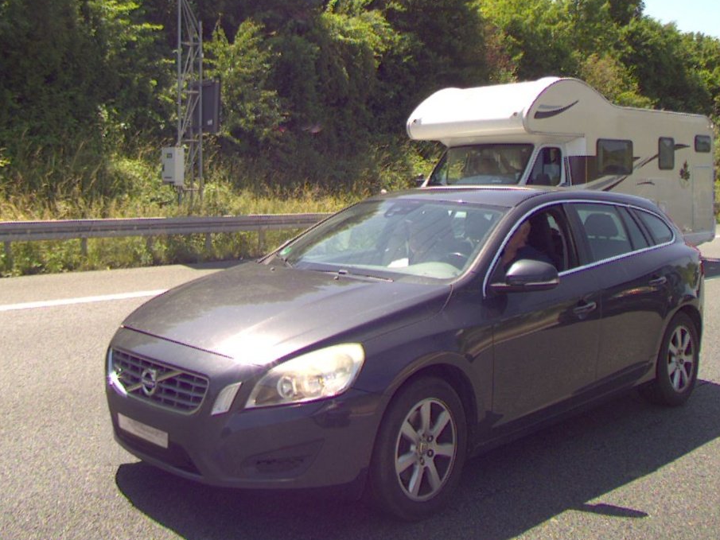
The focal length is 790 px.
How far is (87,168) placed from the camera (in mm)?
16660

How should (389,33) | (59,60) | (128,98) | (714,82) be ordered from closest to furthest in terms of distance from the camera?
1. (59,60)
2. (128,98)
3. (389,33)
4. (714,82)

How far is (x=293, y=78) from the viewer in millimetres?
22349

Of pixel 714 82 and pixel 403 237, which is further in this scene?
pixel 714 82

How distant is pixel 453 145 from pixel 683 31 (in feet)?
159

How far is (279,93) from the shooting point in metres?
22.4

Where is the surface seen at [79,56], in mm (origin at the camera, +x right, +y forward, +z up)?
(-7005, 18695, 5114)

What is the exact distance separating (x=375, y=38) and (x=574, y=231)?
942 inches

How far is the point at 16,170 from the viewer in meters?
15.9

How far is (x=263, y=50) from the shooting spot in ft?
65.7

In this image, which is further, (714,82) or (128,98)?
(714,82)

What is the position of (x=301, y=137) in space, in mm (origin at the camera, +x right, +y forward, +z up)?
(-1706, 22763, 3704)

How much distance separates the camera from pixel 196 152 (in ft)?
64.0

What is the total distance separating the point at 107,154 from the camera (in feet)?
57.5

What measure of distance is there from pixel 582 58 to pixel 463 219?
3893 cm

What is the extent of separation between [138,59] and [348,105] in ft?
25.5

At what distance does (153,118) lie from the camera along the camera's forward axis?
763 inches

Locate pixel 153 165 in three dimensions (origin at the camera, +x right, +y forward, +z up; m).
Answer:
(-5.01, 18.64, 2.41)

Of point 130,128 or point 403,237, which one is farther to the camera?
point 130,128

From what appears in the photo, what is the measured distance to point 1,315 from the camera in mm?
8083

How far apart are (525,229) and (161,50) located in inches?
709

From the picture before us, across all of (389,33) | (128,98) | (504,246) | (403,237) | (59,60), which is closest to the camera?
(504,246)

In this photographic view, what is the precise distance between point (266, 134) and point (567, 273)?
16393 millimetres
